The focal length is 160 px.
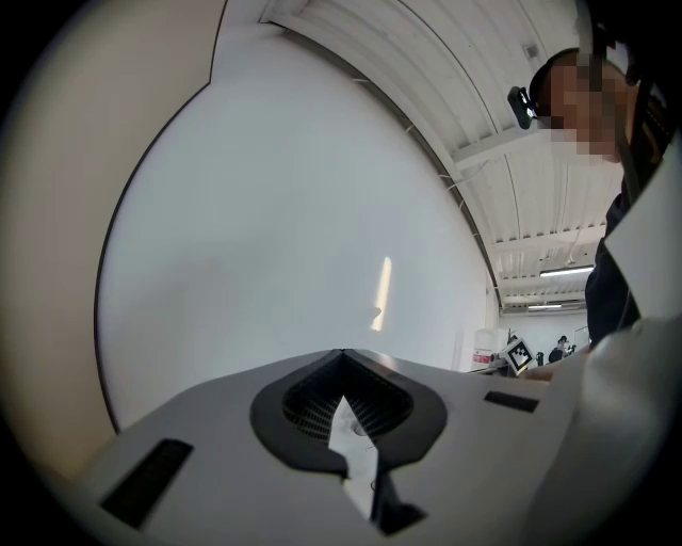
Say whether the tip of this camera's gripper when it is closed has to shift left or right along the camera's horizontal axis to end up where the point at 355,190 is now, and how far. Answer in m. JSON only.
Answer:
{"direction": "right", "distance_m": 0.047}

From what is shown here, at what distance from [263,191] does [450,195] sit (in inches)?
78.84

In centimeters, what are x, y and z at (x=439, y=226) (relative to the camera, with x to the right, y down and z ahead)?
(81.2, -38.8, 121.6)

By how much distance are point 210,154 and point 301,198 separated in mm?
327

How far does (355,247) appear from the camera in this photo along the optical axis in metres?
0.631

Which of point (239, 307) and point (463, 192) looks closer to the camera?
point (239, 307)

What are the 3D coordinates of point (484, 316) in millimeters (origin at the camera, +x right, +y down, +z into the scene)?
(2416, 746, 2196)

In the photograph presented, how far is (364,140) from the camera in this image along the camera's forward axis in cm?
78.0

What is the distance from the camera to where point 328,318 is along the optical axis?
20.66 inches

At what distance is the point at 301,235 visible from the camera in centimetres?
50.0

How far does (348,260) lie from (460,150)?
1.782 meters

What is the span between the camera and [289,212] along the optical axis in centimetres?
48.2

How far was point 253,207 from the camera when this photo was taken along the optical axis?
0.416 metres

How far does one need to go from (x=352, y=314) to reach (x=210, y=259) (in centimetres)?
47.9

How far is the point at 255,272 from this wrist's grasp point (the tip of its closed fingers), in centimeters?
38.9

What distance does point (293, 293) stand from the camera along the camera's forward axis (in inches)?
18.31

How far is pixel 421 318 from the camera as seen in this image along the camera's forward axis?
2.864 ft

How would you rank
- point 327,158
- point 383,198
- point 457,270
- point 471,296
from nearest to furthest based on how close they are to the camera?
point 327,158
point 383,198
point 457,270
point 471,296

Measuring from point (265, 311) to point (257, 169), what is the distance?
443 millimetres

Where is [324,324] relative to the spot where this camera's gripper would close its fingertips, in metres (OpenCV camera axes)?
(-0.069, 0.118, 0.404)

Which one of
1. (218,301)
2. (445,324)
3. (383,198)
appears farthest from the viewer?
(445,324)

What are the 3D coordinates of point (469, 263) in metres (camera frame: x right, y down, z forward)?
(1.574, -0.109, 1.715)

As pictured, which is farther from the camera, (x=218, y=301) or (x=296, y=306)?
(x=296, y=306)

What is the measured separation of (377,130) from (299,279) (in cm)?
114.5

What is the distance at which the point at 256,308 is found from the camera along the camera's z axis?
0.397 m

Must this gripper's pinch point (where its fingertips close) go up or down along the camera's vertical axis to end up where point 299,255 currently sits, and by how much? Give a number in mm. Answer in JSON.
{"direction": "up", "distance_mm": 107}

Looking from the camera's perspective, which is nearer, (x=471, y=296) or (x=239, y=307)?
(x=239, y=307)
